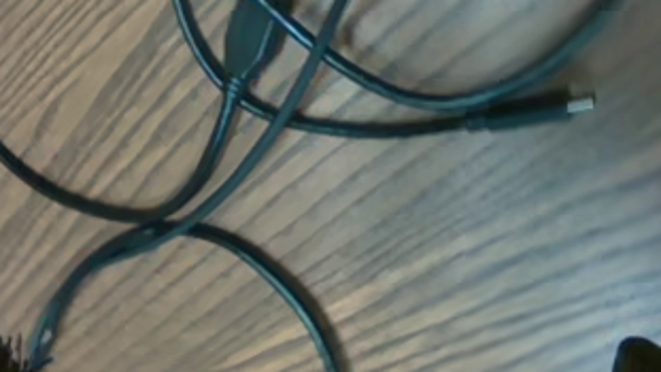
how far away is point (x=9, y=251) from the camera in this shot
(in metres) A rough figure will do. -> 0.30
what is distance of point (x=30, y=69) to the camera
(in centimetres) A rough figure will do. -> 26
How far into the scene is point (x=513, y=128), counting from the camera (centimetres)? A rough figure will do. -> 20
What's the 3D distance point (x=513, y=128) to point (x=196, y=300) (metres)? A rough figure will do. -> 0.14
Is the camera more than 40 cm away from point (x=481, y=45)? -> No
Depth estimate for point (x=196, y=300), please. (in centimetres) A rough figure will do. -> 27
